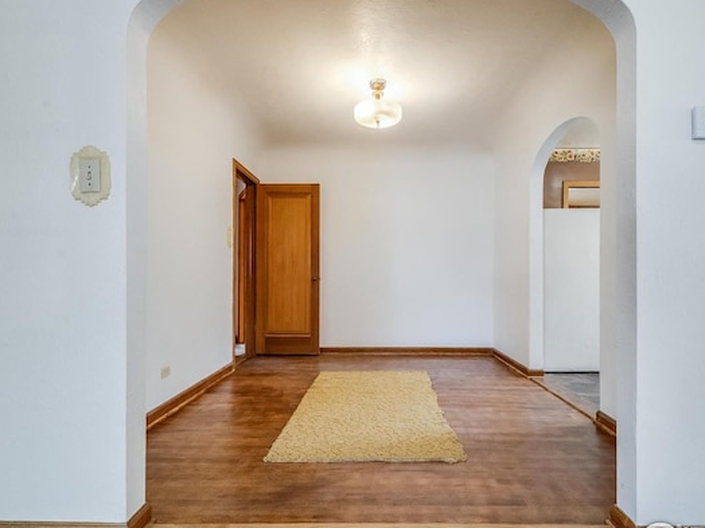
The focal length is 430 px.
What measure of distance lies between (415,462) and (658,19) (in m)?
2.30

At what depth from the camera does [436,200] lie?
563cm

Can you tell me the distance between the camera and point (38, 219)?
171 cm

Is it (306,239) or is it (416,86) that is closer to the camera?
(416,86)

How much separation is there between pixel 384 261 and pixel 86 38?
14.2 ft

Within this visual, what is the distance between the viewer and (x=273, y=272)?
565 cm

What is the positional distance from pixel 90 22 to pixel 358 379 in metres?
3.44

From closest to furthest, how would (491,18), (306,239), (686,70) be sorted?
(686,70), (491,18), (306,239)

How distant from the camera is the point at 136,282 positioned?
176 centimetres

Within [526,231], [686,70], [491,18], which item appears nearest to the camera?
[686,70]

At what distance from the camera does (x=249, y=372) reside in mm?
4644

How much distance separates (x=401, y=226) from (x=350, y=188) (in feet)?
2.74

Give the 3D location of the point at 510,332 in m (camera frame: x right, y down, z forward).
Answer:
(1.79, 0.77, 4.85)

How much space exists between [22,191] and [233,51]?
78.3 inches

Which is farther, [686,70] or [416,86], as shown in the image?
[416,86]

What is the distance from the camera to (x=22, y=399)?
1720mm

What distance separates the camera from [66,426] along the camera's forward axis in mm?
1708

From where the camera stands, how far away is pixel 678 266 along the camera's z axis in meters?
1.56

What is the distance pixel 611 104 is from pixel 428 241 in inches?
123

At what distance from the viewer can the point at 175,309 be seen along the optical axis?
336cm

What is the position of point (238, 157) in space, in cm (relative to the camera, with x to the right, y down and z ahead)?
(-123, -116, 476)

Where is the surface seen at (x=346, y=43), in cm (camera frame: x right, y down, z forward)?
(-4, -154, 300)
